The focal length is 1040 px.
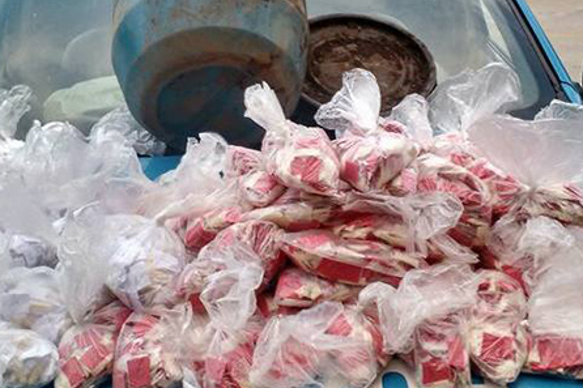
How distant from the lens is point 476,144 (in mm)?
2417

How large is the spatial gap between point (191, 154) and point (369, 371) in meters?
0.77

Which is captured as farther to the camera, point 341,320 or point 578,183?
point 578,183

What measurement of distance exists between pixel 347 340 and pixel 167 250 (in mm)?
469

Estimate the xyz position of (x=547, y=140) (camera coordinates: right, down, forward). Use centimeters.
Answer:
(58, -12, 236)

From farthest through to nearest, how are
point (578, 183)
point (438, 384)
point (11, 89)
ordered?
point (11, 89)
point (578, 183)
point (438, 384)

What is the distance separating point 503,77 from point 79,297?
50.4 inches

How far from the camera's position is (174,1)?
102 inches

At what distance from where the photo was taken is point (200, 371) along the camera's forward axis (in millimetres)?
2037

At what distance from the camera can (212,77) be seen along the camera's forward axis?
2674mm

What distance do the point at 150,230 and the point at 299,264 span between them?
38cm

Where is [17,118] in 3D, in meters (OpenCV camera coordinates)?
(-0.82, -0.23, 3.09)

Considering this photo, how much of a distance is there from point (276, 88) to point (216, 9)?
27 centimetres

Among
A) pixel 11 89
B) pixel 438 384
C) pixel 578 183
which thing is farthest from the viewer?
pixel 11 89

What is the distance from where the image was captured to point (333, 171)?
7.01 feet

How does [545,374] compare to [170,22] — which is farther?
[170,22]

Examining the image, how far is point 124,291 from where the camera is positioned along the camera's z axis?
2189 mm

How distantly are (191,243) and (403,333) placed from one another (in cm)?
54

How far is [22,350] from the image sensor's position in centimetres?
208

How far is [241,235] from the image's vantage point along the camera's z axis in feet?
7.12

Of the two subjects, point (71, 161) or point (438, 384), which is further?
point (71, 161)

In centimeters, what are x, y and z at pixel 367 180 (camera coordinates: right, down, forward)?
(16, -3, 213)

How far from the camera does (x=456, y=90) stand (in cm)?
287
